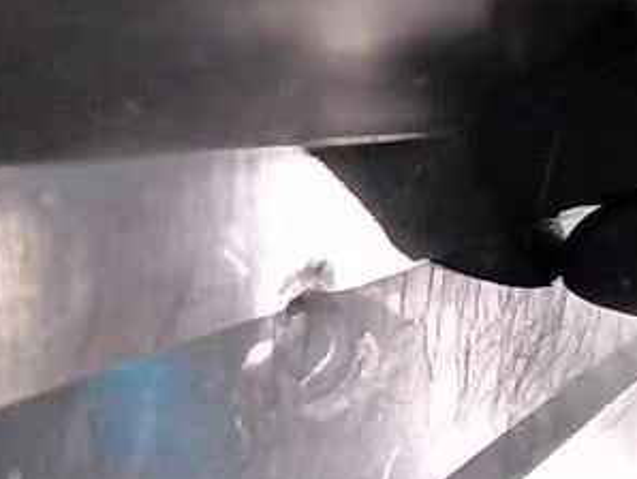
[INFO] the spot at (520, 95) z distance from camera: 4.2 inches
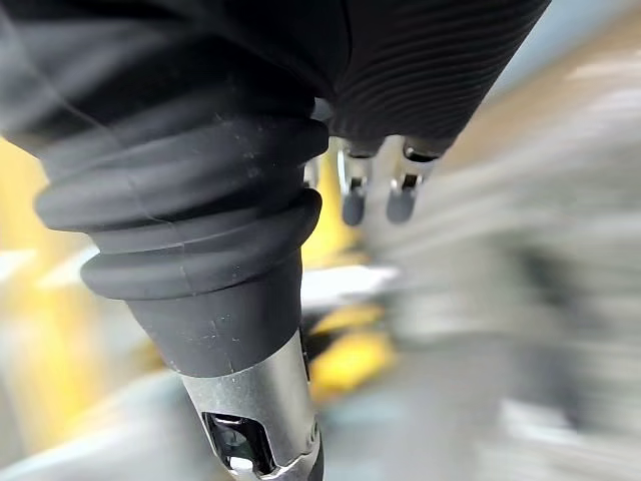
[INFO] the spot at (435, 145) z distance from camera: 4.3 inches
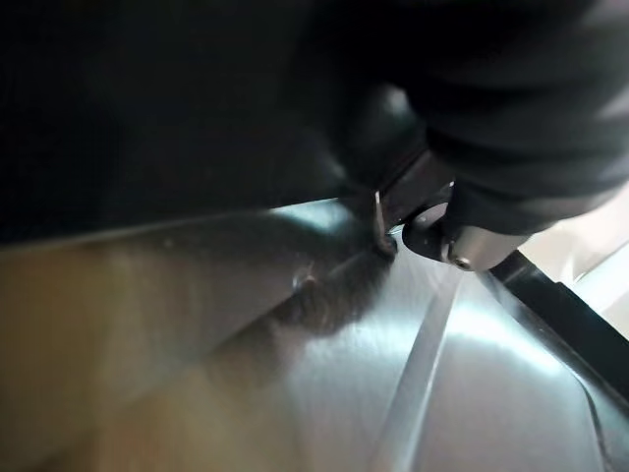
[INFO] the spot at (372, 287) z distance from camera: 4.8 inches
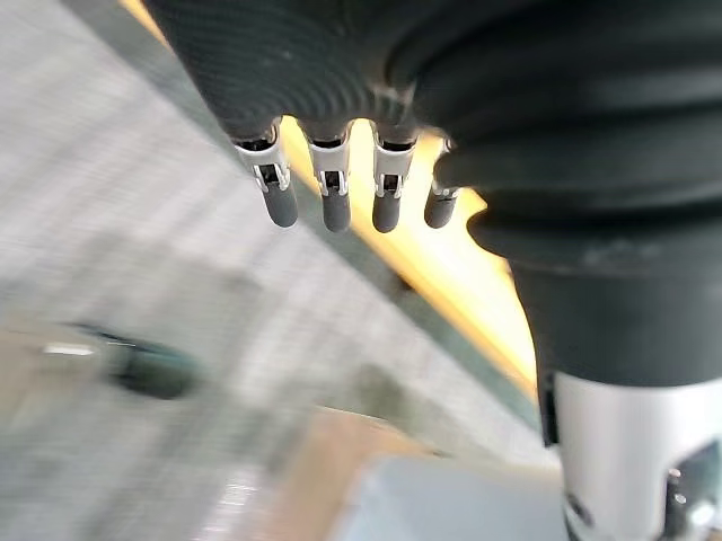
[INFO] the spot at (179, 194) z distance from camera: 19.6 inches
